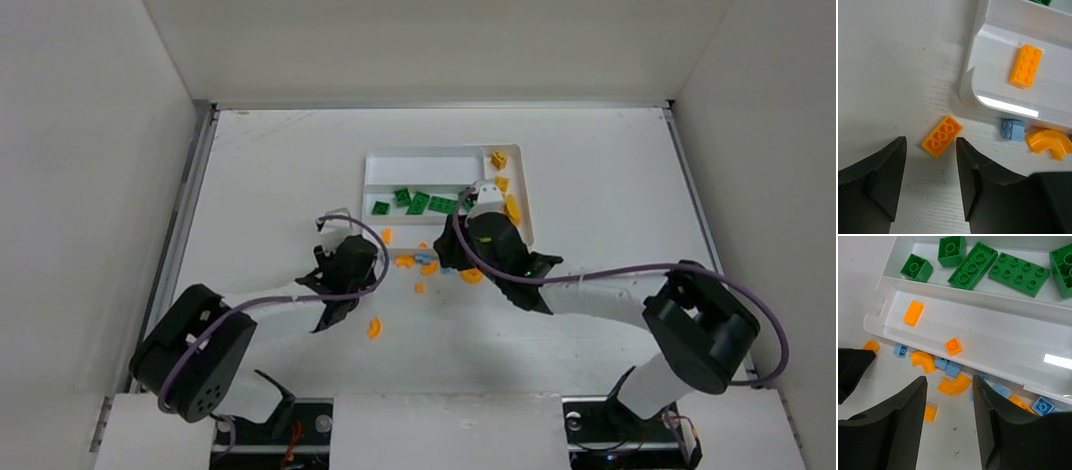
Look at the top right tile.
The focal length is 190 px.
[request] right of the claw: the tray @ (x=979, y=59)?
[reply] Yes.
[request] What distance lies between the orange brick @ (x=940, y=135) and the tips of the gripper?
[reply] It measures 0.7 cm.
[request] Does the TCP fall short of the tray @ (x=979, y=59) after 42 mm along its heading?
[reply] Yes.
